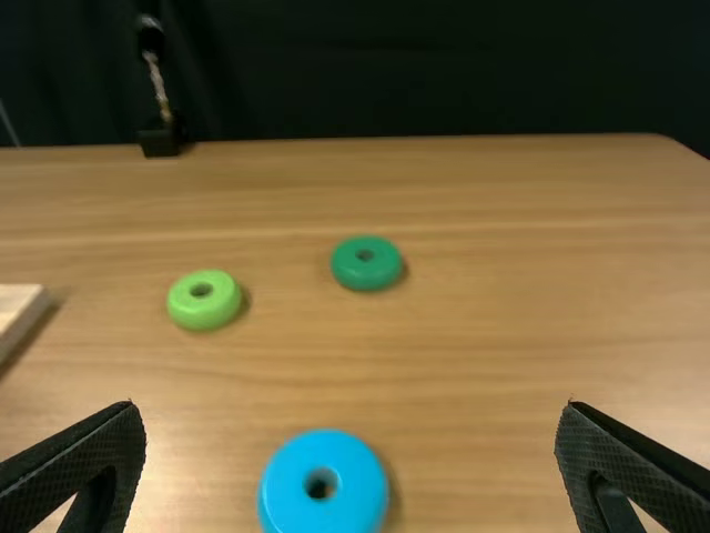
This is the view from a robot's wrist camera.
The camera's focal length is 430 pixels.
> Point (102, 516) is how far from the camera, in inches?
The depth is 3.2 in.
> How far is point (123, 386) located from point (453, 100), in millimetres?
Just about 608 mm.
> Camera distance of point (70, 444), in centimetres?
Depth: 7.3 cm.
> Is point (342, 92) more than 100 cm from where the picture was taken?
nope
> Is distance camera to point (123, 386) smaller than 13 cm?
nope
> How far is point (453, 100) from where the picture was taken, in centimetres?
Looks like 67.3 cm.
